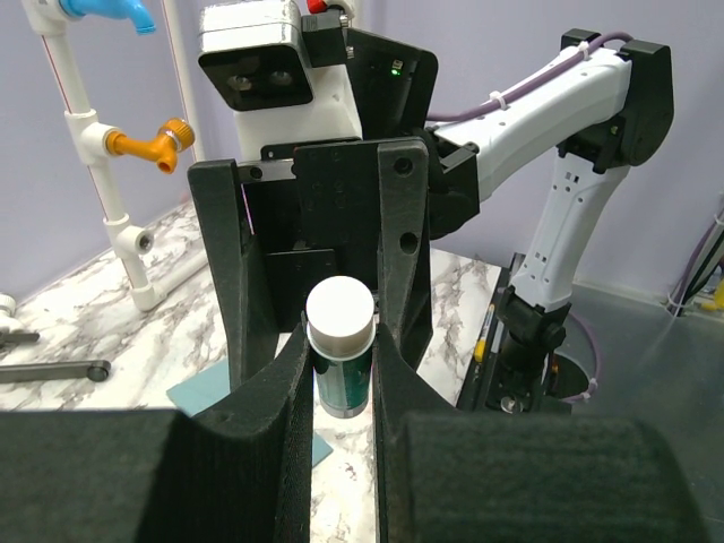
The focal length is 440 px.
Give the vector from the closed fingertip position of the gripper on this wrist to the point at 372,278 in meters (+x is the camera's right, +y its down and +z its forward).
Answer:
(0.010, -0.018, 0.076)

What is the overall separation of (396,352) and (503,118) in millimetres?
297

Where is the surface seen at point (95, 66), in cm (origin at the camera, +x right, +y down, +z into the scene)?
(-44.9, -35.0, 72.8)

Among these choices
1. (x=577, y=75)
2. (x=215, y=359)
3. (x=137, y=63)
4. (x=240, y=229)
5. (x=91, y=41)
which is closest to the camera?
(x=240, y=229)

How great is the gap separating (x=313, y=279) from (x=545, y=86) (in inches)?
10.97

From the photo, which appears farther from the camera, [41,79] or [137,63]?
[137,63]

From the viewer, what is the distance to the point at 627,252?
2.676 ft

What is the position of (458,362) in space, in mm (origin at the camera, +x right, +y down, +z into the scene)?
(143, 132, 682)

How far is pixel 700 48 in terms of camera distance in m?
0.619

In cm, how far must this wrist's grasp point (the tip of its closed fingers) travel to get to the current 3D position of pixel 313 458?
7.5

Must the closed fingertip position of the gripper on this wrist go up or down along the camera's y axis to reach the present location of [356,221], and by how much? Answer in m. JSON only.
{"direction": "up", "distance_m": 0.046}

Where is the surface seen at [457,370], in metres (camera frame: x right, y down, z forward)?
(0.139, 0.141, 0.670)

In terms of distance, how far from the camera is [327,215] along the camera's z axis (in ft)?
0.691

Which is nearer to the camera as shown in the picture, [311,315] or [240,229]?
[311,315]

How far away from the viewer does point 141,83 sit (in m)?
0.821

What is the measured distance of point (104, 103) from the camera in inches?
30.08

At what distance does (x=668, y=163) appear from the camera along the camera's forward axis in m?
0.710

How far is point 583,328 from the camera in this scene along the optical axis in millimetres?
755

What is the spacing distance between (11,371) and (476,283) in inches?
29.22

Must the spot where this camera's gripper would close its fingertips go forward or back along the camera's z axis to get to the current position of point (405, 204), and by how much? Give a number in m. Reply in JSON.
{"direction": "forward", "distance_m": 0.042}

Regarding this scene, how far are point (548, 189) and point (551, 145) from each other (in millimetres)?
474

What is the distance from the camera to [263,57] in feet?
0.569

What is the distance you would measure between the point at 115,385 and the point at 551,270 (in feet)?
1.956

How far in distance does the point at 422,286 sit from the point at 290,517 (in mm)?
161

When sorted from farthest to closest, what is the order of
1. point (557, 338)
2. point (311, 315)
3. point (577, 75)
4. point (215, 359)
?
1. point (215, 359)
2. point (557, 338)
3. point (577, 75)
4. point (311, 315)

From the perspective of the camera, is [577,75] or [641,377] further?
[641,377]

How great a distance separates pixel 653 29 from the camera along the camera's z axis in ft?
2.059
